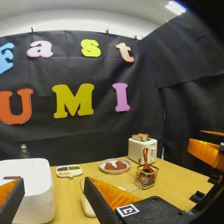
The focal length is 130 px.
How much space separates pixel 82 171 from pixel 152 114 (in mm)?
847

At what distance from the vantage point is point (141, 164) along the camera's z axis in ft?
2.311

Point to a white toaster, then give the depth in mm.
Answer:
(135, 149), 782 mm

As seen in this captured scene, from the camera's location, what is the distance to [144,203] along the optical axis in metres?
0.074

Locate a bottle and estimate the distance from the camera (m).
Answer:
(24, 151), 0.513 m

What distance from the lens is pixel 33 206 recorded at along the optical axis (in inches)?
6.49

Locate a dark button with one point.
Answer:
(11, 177)

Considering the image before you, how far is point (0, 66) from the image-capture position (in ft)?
2.144

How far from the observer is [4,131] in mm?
648

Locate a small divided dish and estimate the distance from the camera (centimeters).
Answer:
[69,171], 61.5 centimeters

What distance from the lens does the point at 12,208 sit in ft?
0.179

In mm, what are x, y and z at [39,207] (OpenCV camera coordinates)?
(-132, 242, 177)

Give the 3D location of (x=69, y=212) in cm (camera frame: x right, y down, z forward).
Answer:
(-9.2, 36.3, 28.1)

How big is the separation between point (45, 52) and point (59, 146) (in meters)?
0.864

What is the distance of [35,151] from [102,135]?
54.4 centimetres

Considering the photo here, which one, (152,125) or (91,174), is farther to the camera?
(152,125)

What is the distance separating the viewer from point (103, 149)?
1030 mm

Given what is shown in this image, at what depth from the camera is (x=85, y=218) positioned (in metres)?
0.257

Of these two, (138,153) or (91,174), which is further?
(138,153)

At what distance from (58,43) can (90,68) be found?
14.69 inches

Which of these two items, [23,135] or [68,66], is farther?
[68,66]

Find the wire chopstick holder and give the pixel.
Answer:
(146, 178)

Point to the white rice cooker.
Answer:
[26, 186]
